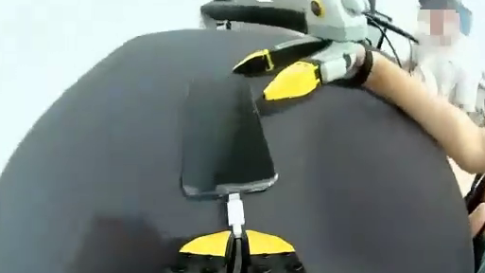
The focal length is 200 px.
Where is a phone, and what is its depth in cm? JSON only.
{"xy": [227, 160], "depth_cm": 17.0}
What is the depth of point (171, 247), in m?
0.126
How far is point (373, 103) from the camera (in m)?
0.247
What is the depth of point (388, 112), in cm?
23.4
